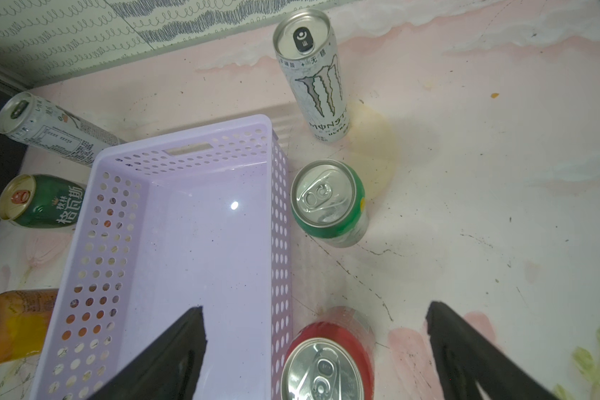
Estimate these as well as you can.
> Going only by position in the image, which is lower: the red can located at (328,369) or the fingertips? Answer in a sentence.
In the image, the red can located at (328,369) appears lower than the fingertips.
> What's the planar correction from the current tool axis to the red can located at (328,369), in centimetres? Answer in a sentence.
To line the gripper up with the red can located at (328,369) in its own frame, it should move 0.8 cm right and 8.5 cm down.
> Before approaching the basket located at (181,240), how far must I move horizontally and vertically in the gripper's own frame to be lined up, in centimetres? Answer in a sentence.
The alignment correction needed for the basket located at (181,240) in the gripper frame is 19.4 cm left and 13.7 cm down.
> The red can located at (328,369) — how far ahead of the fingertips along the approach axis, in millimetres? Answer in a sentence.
The approach-axis offset between the TCP and the red can located at (328,369) is 26 mm.
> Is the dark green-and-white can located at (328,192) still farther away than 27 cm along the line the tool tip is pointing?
No
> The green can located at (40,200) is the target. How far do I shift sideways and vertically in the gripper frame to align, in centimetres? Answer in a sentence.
To line the gripper up with the green can located at (40,200) in its own frame, it should move 33.1 cm left and 5.9 cm down.
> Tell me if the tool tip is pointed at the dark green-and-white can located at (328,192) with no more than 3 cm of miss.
Yes
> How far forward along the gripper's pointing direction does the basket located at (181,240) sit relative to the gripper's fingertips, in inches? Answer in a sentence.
Moving straight along its axis, the tool tip reaches the level of the basket located at (181,240) after 8.2 in.
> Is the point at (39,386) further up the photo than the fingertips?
No.
